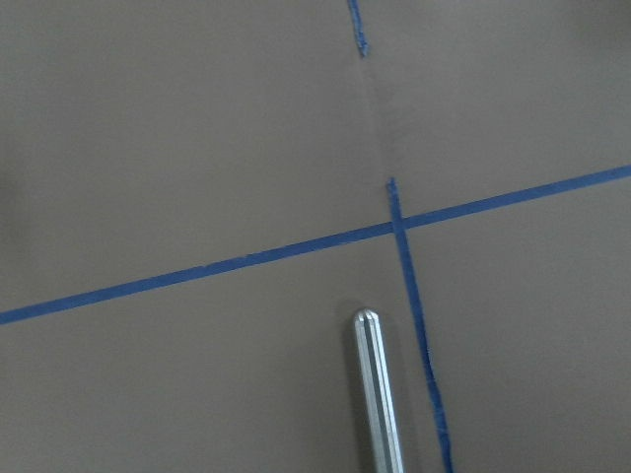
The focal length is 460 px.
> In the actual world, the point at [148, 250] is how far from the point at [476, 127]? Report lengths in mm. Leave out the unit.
216
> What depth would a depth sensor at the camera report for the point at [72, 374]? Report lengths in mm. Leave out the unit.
272
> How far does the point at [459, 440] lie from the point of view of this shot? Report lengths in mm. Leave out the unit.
284
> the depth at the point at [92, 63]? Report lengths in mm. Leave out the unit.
275
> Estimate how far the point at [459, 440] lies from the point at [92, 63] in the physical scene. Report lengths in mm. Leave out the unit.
322
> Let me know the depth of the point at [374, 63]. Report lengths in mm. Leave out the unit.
284
